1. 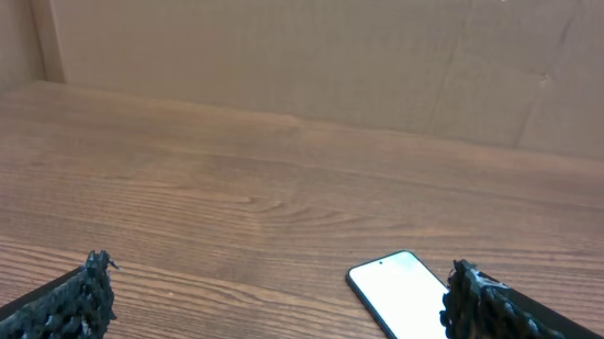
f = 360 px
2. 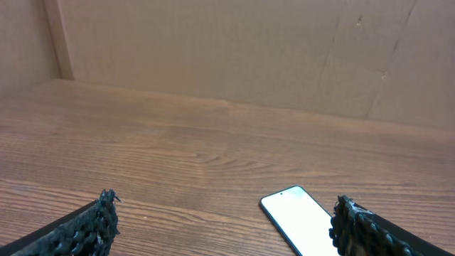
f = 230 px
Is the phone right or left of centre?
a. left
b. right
b
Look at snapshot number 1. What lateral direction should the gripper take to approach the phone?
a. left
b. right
b
